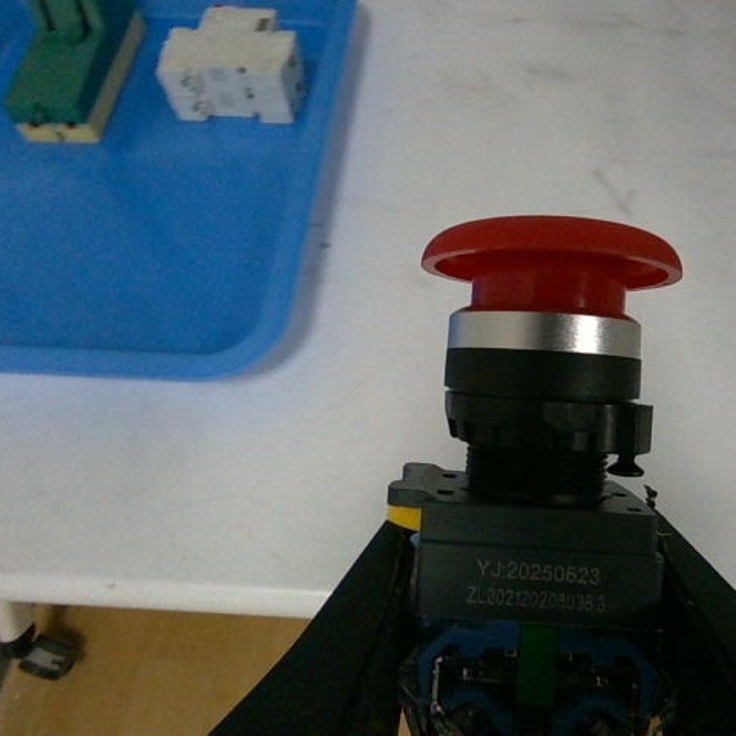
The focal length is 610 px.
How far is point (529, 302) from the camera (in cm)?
8.3
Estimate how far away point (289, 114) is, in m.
0.39
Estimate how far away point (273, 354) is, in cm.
32.1
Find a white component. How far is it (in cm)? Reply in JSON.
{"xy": [235, 68], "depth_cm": 37.3}
